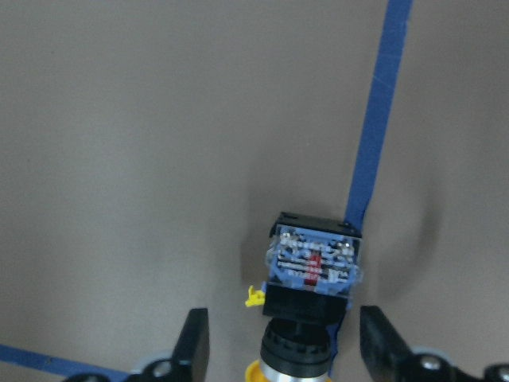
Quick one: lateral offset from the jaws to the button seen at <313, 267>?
Right 1.1 centimetres.
